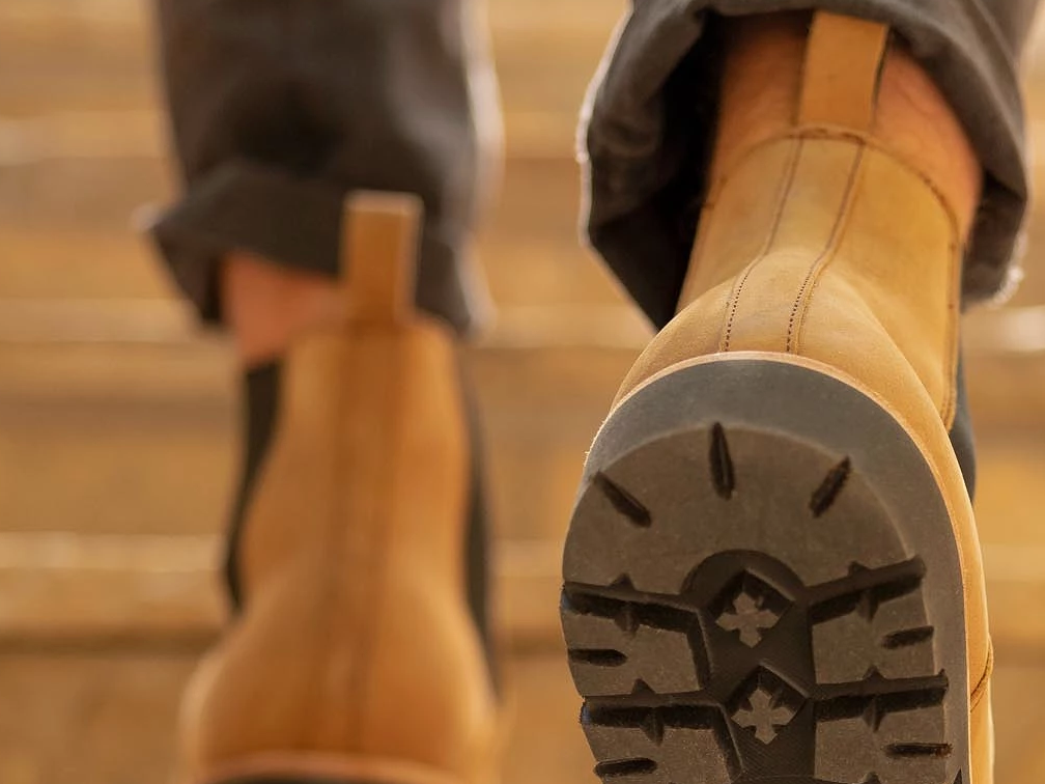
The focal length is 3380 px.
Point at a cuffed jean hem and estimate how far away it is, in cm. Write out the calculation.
Pixel: (682, 99)
Endpoints: (585, 136), (996, 30)
Apparent size = sqrt((996 - 585)**2 + (136 - 30)**2) = 424 px
Actual size ~ 11.1 cm
Distance from the camera = focal length * actual size / apparent size = 3380 * 11.1 / 424 = 88.5 cm
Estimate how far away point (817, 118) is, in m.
0.867
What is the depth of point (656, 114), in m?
0.895
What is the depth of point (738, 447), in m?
0.803
